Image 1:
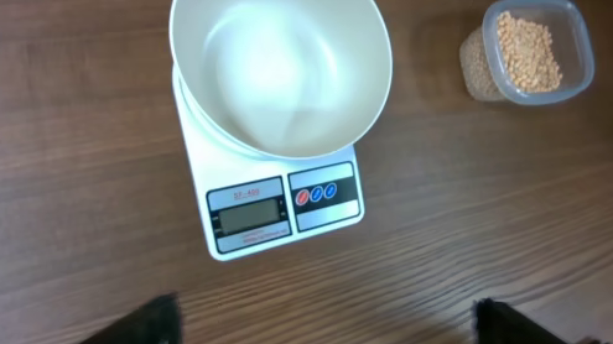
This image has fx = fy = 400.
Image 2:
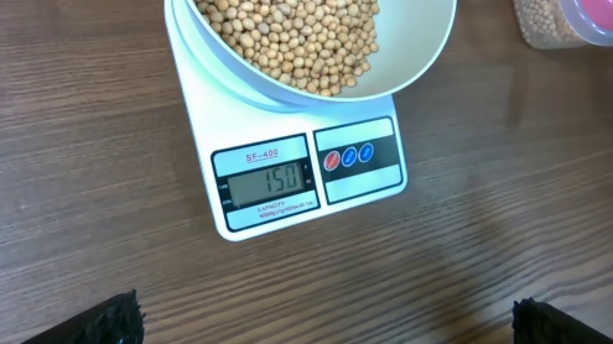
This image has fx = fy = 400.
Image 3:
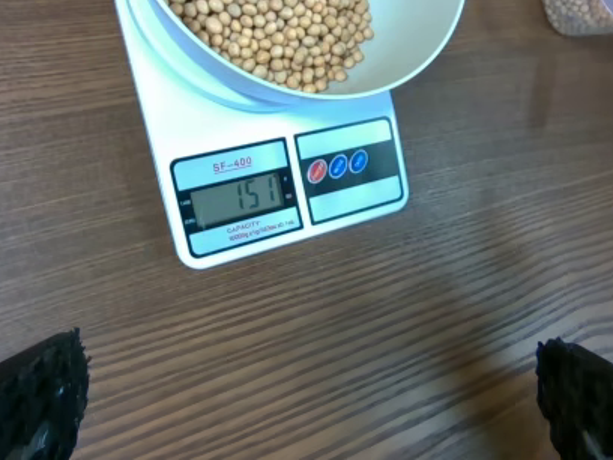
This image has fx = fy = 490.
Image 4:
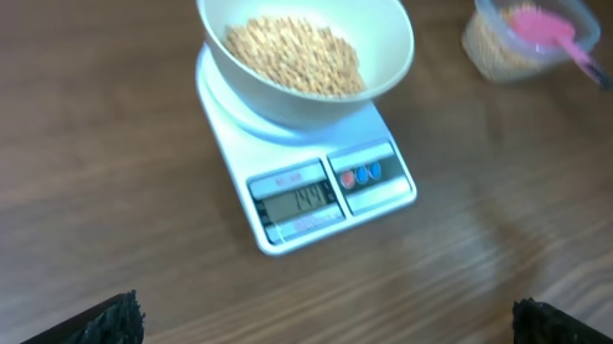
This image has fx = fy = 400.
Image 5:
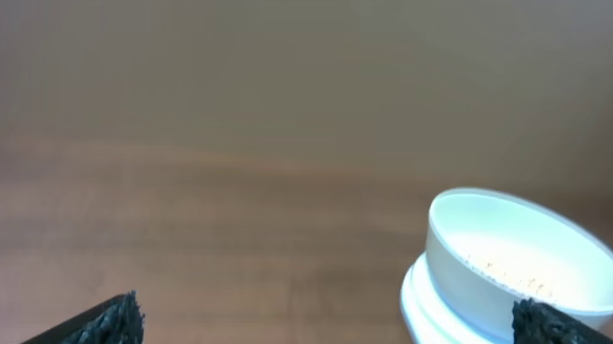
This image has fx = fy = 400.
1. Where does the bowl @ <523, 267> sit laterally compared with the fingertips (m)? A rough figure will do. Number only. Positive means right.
0.19
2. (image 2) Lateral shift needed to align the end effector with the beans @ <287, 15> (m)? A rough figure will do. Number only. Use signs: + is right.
-0.03
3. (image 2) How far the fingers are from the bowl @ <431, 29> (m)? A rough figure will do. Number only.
0.21
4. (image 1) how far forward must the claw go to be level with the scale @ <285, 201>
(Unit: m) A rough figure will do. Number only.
0.25
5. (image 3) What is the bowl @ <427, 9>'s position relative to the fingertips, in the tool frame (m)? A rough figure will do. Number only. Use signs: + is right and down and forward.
0.06, -0.04, 0.21
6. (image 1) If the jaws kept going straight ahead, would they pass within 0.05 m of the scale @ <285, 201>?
no
